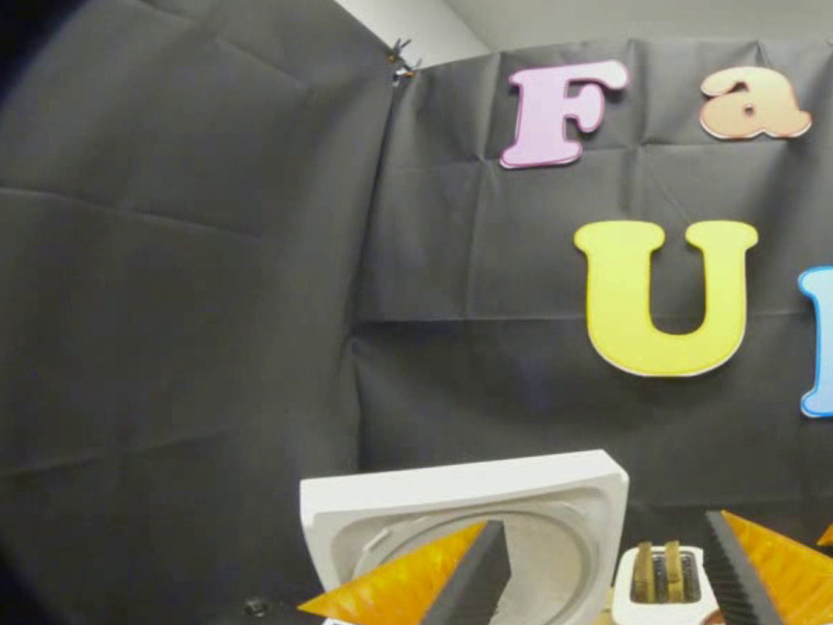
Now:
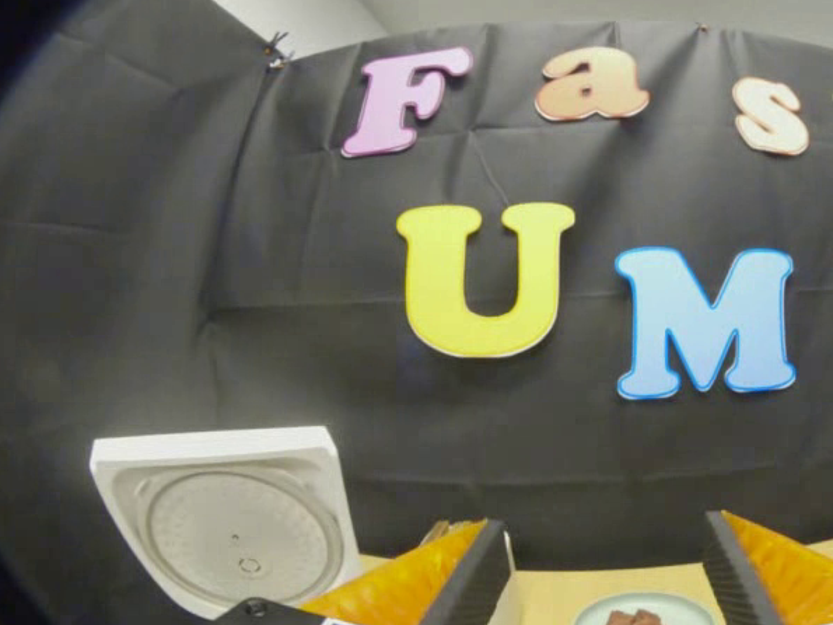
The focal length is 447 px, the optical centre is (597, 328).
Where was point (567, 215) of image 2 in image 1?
[750, 233]
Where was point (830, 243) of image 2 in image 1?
out of view
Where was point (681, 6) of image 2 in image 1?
[793, 25]
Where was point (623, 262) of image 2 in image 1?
[806, 281]
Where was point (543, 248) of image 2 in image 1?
[729, 267]
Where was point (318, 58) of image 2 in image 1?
[451, 66]
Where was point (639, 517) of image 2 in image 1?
hidden
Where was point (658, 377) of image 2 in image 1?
out of view
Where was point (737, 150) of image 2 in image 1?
out of view
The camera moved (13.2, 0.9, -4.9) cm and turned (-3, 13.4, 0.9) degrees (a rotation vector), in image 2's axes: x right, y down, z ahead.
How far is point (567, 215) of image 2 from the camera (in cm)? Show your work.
In image 1: (750, 233)
Lens distortion: too large to triangulate
Depth by eye ≈ 84.7 cm
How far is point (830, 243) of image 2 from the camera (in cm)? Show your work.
In image 1: out of view, so can't triangulate
Depth by eye ≈ 85.3 cm
